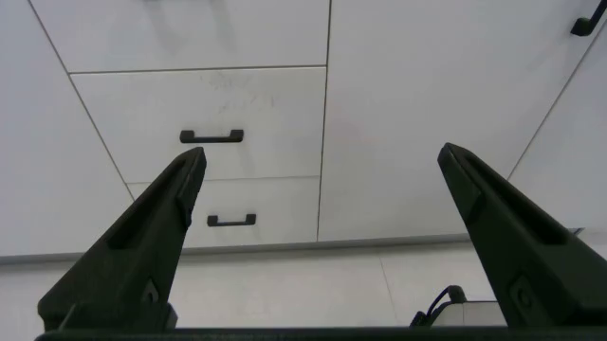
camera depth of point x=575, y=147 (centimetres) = 59
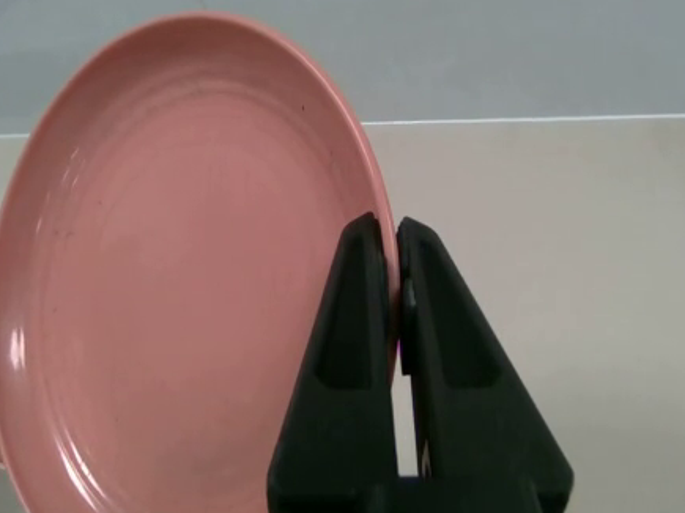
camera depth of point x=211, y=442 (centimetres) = 15
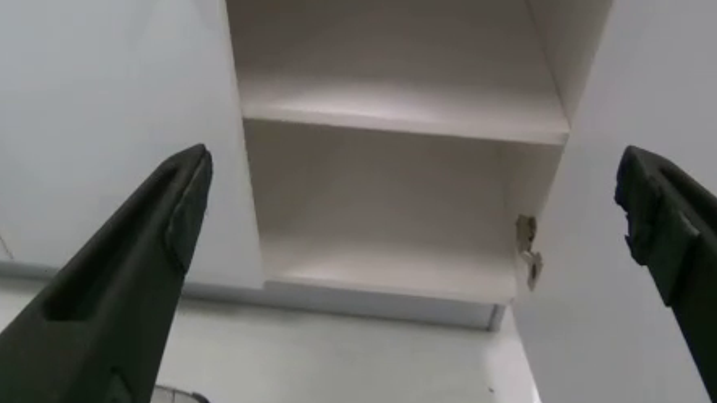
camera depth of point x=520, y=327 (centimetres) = 71
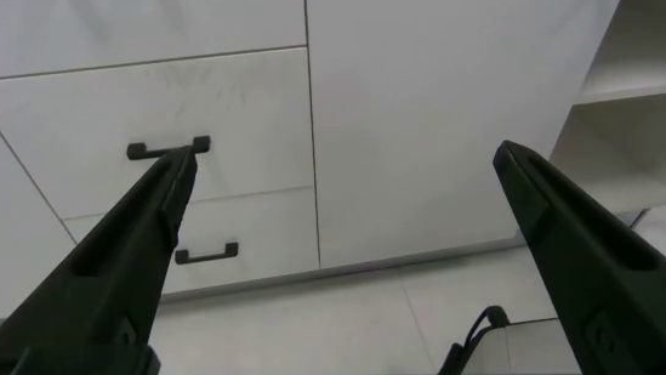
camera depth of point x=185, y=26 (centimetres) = 41
